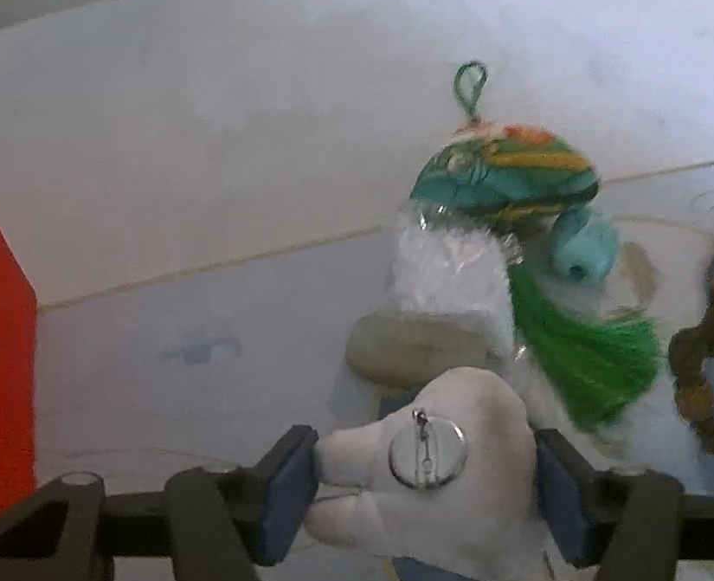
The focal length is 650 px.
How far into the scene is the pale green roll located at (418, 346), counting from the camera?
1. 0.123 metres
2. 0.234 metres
2
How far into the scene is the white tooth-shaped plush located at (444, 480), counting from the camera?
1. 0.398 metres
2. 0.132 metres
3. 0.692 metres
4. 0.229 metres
2
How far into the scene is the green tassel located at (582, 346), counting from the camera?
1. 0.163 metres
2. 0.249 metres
2
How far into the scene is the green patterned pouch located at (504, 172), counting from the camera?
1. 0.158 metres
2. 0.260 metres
2
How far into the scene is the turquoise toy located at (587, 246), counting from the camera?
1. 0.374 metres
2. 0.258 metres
2
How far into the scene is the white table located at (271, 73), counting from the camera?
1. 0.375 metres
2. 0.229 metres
1
